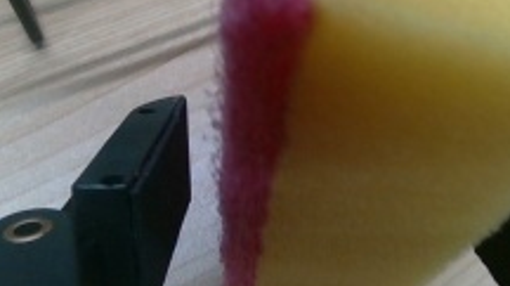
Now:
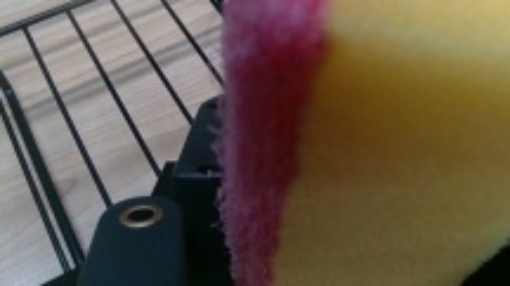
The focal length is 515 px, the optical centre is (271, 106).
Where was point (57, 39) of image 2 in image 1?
out of view
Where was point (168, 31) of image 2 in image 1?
out of view
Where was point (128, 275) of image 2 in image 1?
on the gripper
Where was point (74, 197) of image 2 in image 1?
out of view
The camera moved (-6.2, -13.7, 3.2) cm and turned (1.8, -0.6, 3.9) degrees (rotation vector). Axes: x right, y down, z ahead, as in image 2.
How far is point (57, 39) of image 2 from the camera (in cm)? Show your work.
In image 1: out of view, so can't triangulate
Estimated depth ≈ 24.0 cm
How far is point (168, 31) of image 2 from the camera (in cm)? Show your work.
In image 1: out of view, so can't triangulate
Estimated depth ≈ 24.5 cm
